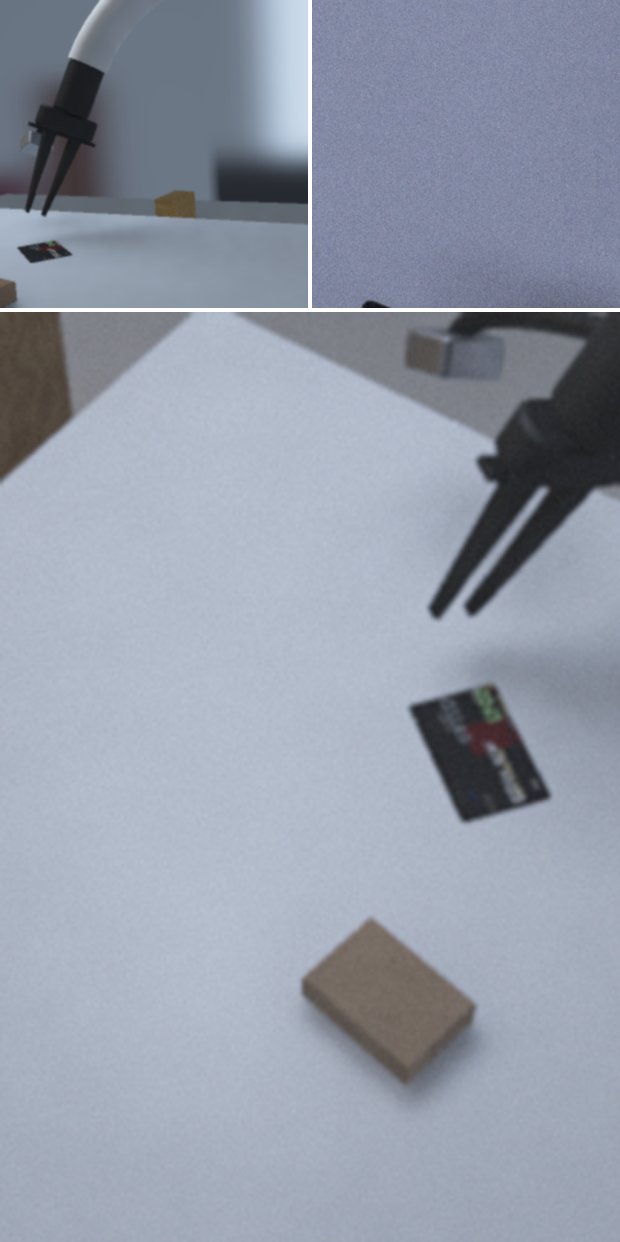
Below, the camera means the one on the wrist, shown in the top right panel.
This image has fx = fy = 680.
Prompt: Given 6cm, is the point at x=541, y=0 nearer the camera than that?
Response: no

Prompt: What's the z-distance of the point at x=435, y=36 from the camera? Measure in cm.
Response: approx. 13.7cm

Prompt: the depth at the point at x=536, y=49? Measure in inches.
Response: approx. 5.1in

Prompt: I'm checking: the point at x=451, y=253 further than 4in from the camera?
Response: yes

